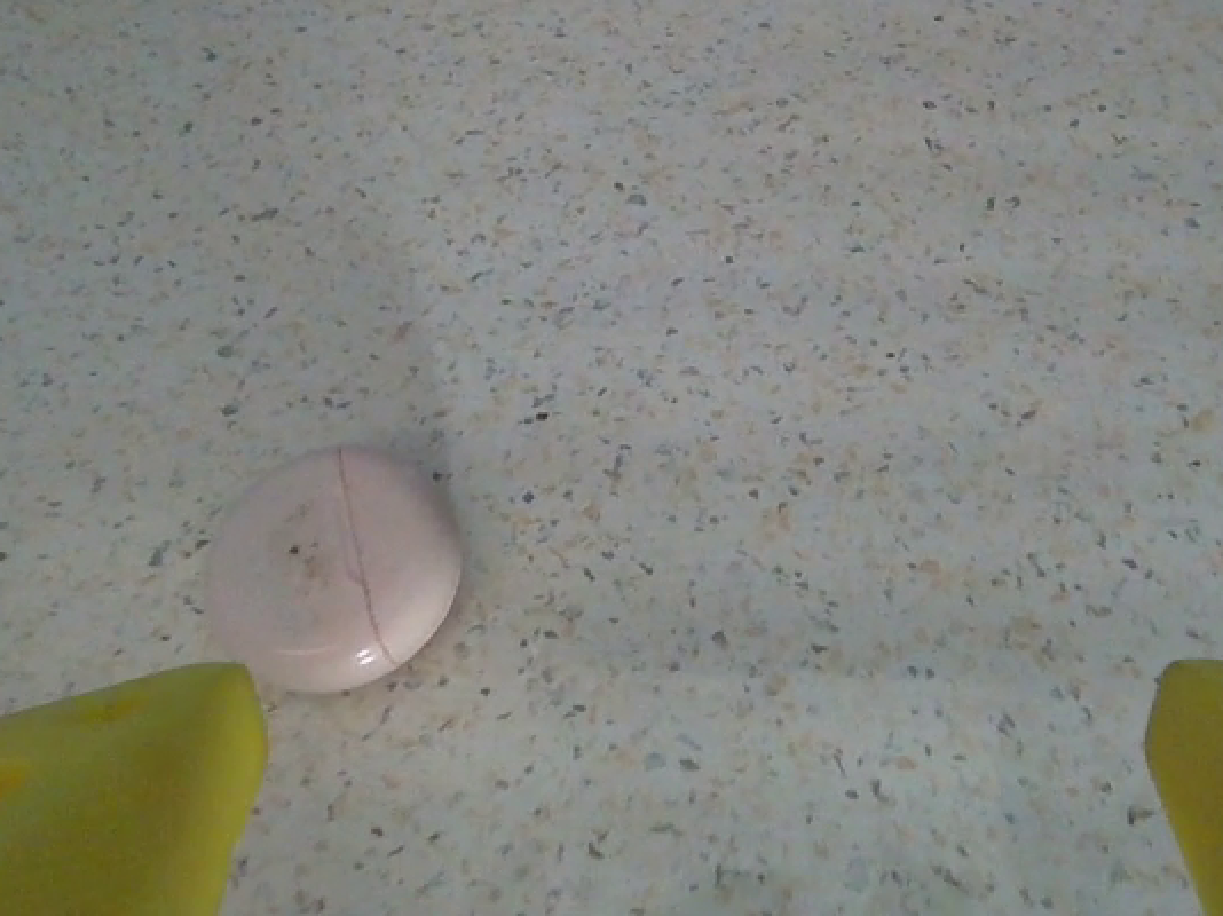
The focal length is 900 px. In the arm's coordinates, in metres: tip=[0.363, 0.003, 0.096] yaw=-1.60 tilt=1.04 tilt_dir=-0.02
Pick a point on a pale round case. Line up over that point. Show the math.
Pale round case: at (330, 569)
Going straight down, the gripper lands at: (704, 818)
Offset right in the picture ≈ -0.070 m
Offset up in the picture ≈ 0.040 m
Picture right, in the arm's axes = (cos(yaw), sin(yaw)) = (cos(-1.60), sin(-1.60)) = (-0.029, -1.000)
Picture up, in the arm's axes = (-sin(yaw), cos(yaw)) = (1.000, -0.029)
Move = offset right × picture right + offset up × picture up = -0.070 × (-0.029, -1.000) + 0.040 × (1.000, -0.029) = (0.042, 0.069) m
Target = tip + move = (0.363, 0.003) + (0.042, 0.069) = (0.405, 0.072) m
Length of the move = √(0.042² + 0.069²) = 0.081 m
Lined up before the move (within 0.02 m)? 0.081 ≥ 0.02, so no
